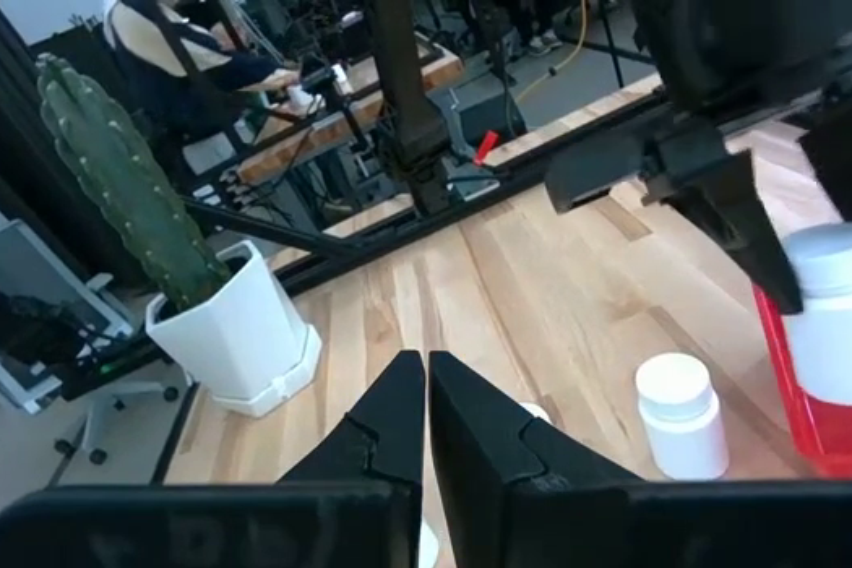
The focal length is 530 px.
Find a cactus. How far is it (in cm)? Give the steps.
Location: (101, 145)
Edge pixels: (91, 200), (153, 158)
Span in pixels = sqrt((153 - 91)**2 + (200 - 158)**2) = 75 px
Actual span ~ 6.4 cm
Distance = focal length * actual span / span in pixels = 530 * 6.4 / 75 = 45.2 cm
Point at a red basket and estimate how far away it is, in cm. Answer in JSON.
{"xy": [851, 438], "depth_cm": 22.9}
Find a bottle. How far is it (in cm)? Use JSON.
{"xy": [677, 404], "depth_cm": 26.9}
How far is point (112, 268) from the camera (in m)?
3.158
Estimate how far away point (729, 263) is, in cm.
42.4
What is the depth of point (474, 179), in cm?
71.6
